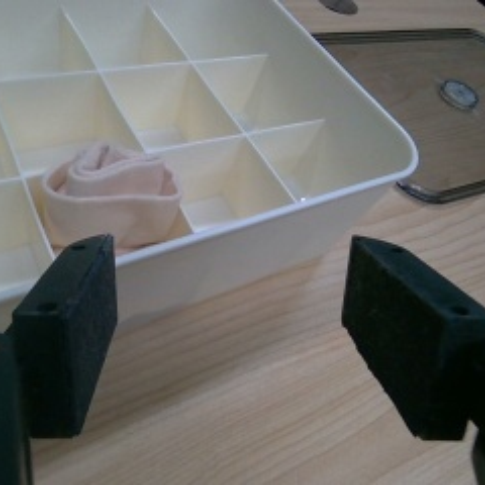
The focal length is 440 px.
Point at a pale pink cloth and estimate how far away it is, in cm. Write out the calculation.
Position in the image: (114, 188)
Edges: (45, 196), (180, 196)
Size in pixels = 180 - 45 = 135 px
Actual size ≈ 5.2 cm
Distance from the camera = focal length * actual size / size in pixels = 440 * 5.2 / 135 = 16.9 cm
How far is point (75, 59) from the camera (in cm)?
26.3
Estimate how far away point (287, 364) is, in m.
0.217
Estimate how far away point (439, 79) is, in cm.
42.3
